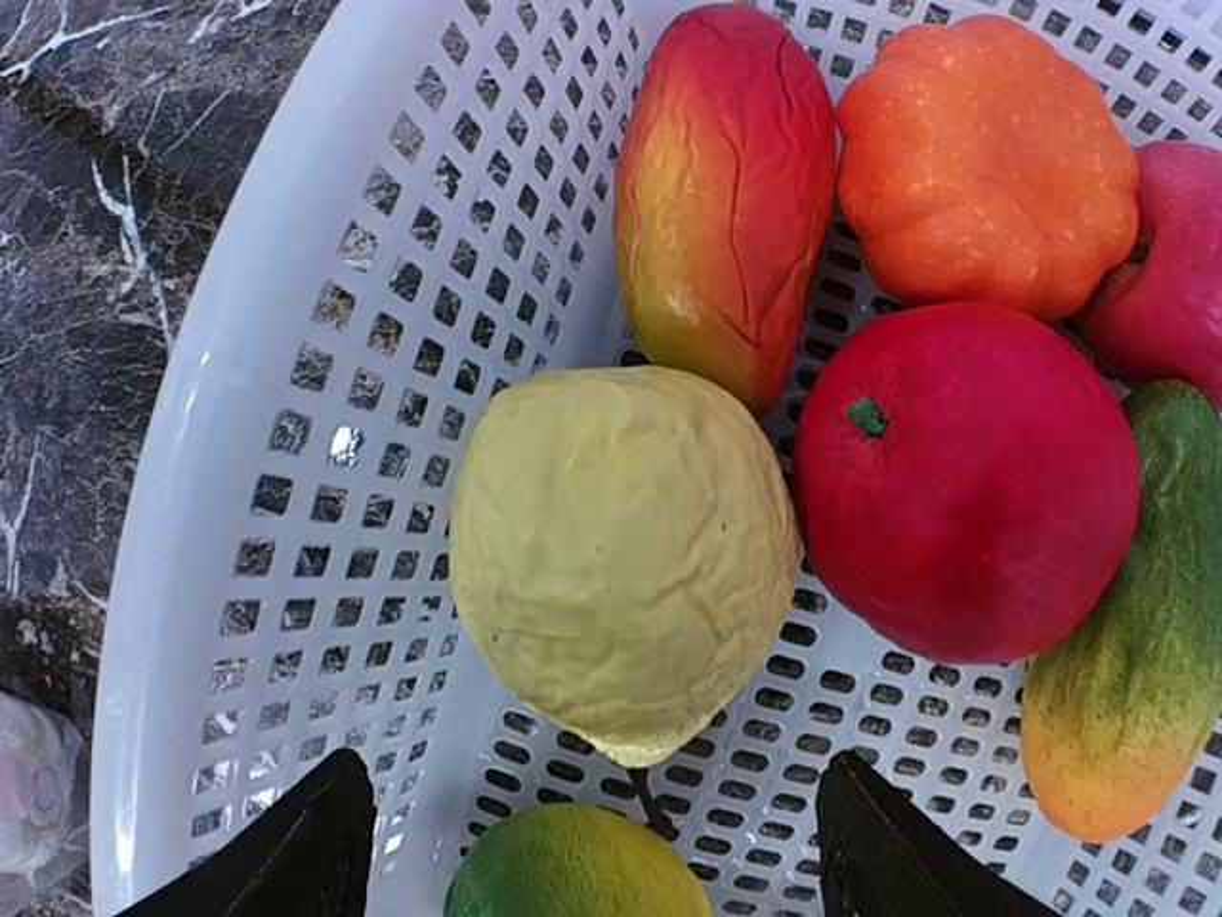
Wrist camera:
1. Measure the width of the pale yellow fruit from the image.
It's about 0.067 m across.
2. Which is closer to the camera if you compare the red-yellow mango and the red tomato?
Pretty sure it's the red tomato.
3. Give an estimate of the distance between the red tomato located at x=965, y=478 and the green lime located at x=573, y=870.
That's roughly 0.106 m.
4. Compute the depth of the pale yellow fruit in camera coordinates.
Close to 0.103 m.
